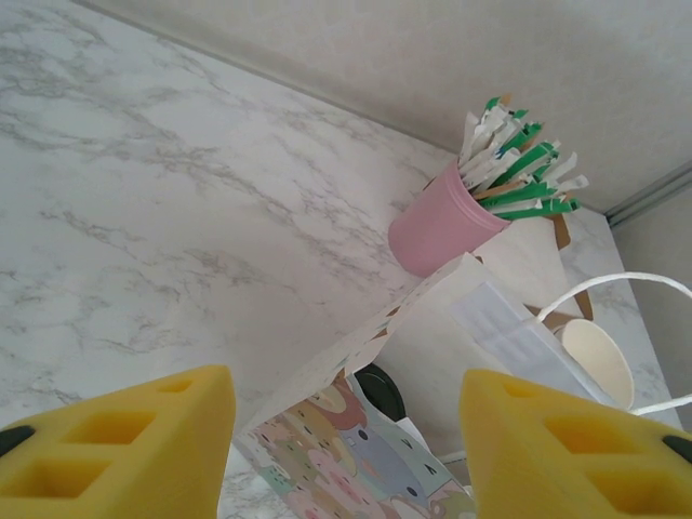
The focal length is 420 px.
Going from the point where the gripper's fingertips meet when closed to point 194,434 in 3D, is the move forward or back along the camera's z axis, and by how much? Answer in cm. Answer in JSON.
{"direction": "back", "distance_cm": 2.2}

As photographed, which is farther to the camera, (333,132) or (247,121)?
(333,132)

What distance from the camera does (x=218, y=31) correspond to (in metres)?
0.620

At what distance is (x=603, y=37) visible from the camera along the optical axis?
0.607 metres

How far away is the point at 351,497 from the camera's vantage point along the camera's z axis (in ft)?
0.895

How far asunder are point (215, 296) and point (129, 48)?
37.6cm

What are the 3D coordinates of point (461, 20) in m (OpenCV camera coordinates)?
(0.166, -0.337, 0.591)

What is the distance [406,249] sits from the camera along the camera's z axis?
0.576m

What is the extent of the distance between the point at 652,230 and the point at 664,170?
127mm

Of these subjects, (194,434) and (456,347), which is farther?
(456,347)

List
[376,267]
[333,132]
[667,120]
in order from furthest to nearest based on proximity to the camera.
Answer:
[667,120], [333,132], [376,267]

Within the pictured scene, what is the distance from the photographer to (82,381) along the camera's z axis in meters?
0.366

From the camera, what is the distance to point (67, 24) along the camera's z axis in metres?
0.539

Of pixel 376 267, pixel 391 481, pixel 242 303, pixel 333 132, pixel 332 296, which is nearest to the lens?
pixel 391 481

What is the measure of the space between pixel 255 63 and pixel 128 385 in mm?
504

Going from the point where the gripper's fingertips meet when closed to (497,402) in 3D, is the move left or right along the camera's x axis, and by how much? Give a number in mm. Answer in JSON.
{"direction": "right", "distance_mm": 26}

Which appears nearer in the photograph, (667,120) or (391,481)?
(391,481)

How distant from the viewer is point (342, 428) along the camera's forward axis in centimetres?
22.2

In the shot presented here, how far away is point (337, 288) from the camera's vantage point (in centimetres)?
52.9

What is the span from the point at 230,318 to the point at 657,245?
88.2cm

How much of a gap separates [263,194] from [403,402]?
1.035 ft

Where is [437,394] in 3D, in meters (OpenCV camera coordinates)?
(0.076, 0.110, 0.343)

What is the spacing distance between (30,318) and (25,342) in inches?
0.85

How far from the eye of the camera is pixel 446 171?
507 mm

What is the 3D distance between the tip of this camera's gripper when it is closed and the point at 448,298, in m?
0.199

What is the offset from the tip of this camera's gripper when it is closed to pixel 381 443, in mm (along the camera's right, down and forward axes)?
(17, 61, 110)

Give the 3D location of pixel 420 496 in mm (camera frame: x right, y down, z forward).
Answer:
(38, 119, 209)
